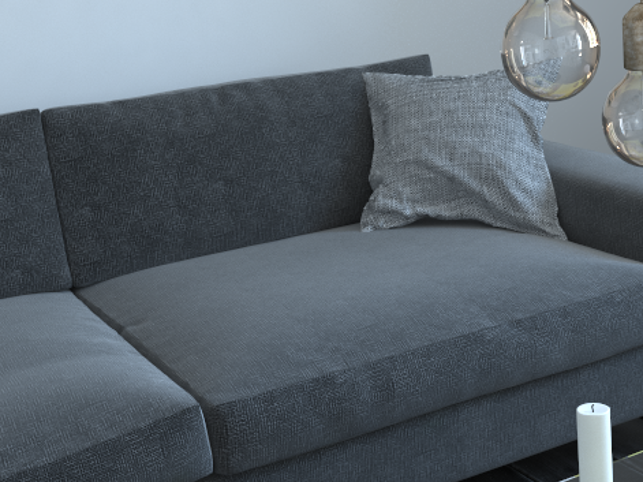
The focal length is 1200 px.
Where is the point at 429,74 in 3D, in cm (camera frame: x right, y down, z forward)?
(26, -40, 286)

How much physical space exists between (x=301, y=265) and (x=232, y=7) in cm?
87

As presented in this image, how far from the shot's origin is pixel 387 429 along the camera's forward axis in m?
2.05

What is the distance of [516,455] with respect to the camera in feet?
7.17

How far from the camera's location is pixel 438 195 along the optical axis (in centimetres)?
261

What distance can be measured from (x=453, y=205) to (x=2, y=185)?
0.94 m

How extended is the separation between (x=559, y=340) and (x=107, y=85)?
1.32 metres

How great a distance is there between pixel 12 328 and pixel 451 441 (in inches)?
31.6

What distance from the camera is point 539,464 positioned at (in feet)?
7.68

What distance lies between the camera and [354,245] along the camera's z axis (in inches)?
99.7

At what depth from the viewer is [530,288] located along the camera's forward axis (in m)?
2.18

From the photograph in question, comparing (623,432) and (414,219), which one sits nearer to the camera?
(623,432)

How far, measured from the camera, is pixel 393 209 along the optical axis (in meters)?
2.62

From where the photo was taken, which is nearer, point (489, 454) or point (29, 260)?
point (489, 454)

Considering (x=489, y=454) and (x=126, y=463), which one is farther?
(x=489, y=454)

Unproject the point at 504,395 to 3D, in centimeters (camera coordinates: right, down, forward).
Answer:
(32, 27, 215)

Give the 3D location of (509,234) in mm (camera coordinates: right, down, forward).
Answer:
(399, -15, 2539)

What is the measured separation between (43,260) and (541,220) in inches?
40.6

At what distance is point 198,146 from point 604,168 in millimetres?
868

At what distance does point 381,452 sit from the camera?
2.04 meters

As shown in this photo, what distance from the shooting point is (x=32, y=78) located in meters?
2.80

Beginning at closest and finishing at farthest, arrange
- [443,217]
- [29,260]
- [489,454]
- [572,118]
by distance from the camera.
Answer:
[489,454] → [29,260] → [443,217] → [572,118]

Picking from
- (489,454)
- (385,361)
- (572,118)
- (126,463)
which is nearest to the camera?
(126,463)
